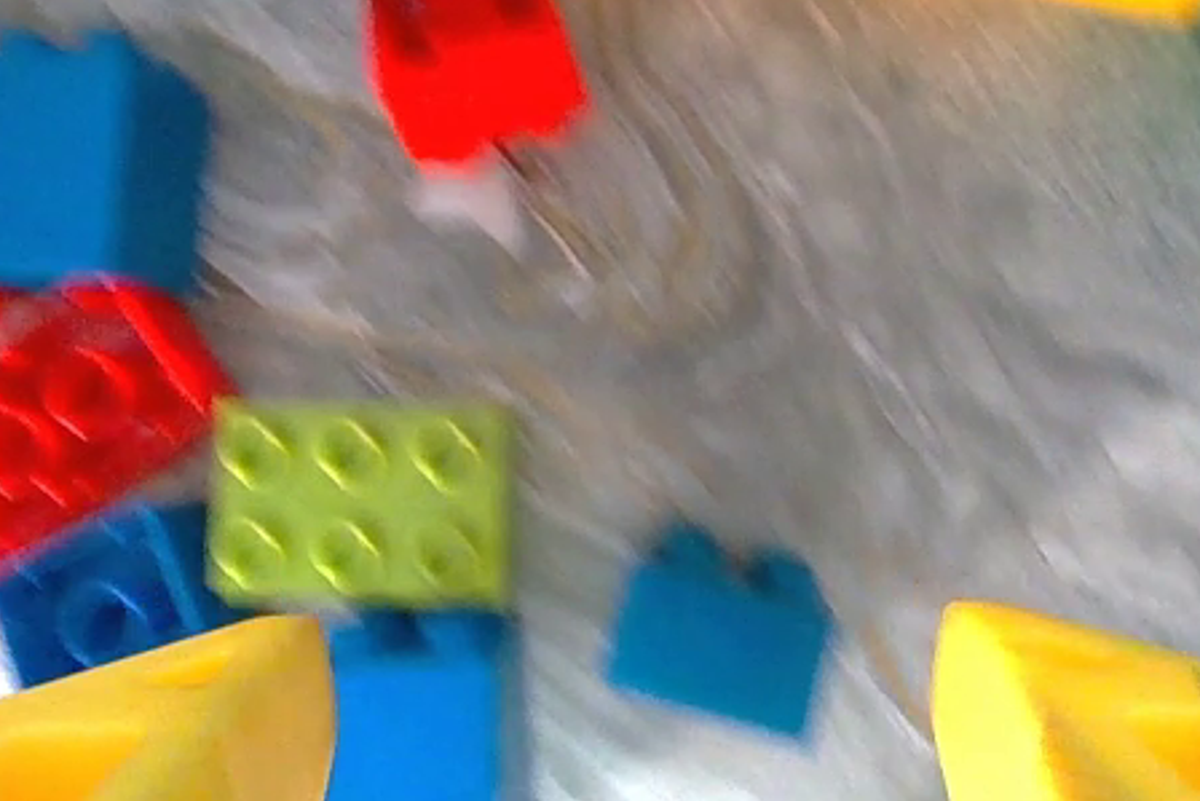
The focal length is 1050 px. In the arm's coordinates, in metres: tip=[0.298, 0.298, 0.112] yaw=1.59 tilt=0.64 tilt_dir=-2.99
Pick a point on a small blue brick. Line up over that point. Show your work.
Small blue brick: pixel (716, 628)
Where the gripper would land: (673, 585)
Offset right in the picture ≈ 0.006 m
Offset up in the picture ≈ -0.006 m
Picture right, in the arm's axes = (cos(yaw), sin(yaw)) = (cos(1.59), sin(1.59)) = (-0.019, 1.000)
Picture up, in the arm's axes = (-sin(yaw), cos(yaw)) = (-1.000, -0.019)
Move = offset right * picture right + offset up * picture up = 0.006 * (-0.019, 1.000) + (-0.006) * (-1.000, -0.019) = (0.006, 0.006) m
Goal = tip + move = (0.298, 0.298) + (0.006, 0.006) = (0.304, 0.304) m
Distance to move = sqrt(0.006^2 + 0.006^2) = 0.008 m
Lined up to begin with (within 0.02 m)? 0.008 < 0.02, so yes
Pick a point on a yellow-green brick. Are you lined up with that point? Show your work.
Yellow-green brick: pixel (357, 499)
Where the gripper would land: (673, 585)
Offset right in the picture ≈ -0.052 m
Offset up in the picture ≈ 0.013 m
Picture right, in the arm's axes = (cos(yaw), sin(yaw)) = (cos(1.59), sin(1.59)) = (-0.019, 1.000)
Picture up, in the arm's axes = (-sin(yaw), cos(yaw)) = (-1.000, -0.019)
Move = offset right * picture right + offset up * picture up = -0.052 * (-0.019, 1.000) + 0.013 * (-1.000, -0.019) = (-0.012, -0.052) m
Goal = tip + move = (0.298, 0.298) + (-0.012, -0.052) = (0.286, 0.246) m
Distance to move = sqrt((-0.012)^2 + (-0.052)^2) = 0.053 m
Lined up (within 0.02 m)? 0.053 >= 0.02, so no
